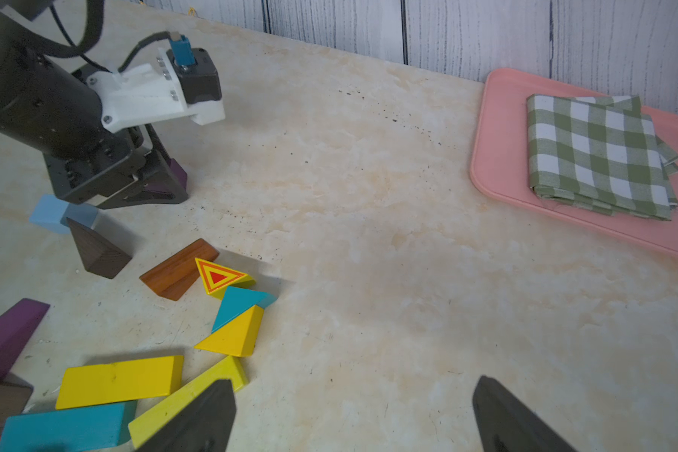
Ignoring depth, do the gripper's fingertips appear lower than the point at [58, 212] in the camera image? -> Yes.
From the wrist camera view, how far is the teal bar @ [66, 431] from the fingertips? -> About 276 mm straight-line.
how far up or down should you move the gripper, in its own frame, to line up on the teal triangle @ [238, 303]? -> In the tool frame, the vertical correction needed to align with the teal triangle @ [238, 303] is 61 mm down.
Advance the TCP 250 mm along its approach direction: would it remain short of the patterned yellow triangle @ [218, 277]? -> no
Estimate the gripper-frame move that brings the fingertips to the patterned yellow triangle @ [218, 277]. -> Shift 130 mm to the left, 45 mm down and 132 mm forward.
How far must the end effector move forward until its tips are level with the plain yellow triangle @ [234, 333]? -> The plain yellow triangle @ [234, 333]: 100 mm.
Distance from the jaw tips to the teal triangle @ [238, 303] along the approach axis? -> 117 mm from the fingertips.
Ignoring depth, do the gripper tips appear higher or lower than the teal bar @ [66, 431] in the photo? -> In the photo, the gripper tips appear higher than the teal bar @ [66, 431].
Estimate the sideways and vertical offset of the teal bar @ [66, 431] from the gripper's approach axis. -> To center the teal bar @ [66, 431] on the tool axis, the gripper moves 237 mm to the left and 132 mm down.
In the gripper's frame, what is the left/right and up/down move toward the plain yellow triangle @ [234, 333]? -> To center the plain yellow triangle @ [234, 333] on the tool axis, the gripper moves 107 mm to the left and 77 mm down.
